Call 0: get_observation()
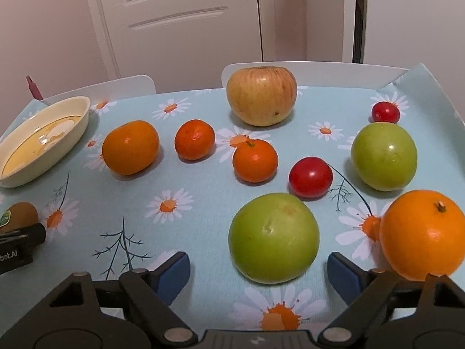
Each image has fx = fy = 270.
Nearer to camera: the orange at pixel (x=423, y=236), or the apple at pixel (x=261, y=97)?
orange
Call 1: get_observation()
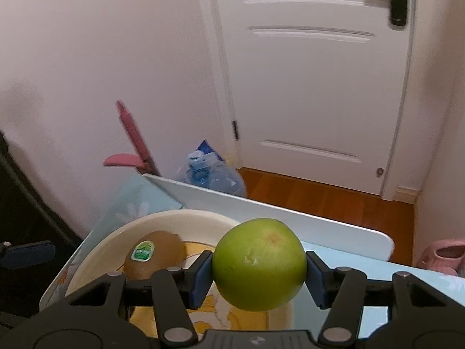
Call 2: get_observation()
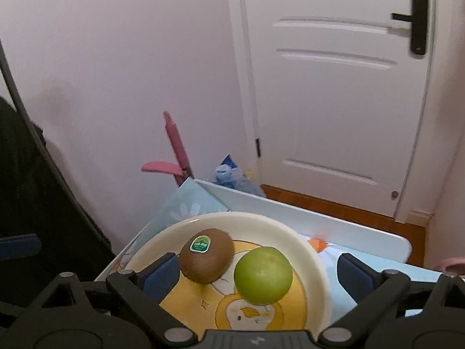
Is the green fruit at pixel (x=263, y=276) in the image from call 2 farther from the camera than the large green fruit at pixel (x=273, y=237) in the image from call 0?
Yes
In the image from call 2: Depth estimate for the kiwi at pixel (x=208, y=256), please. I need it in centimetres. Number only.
25
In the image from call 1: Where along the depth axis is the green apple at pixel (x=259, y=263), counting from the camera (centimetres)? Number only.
11
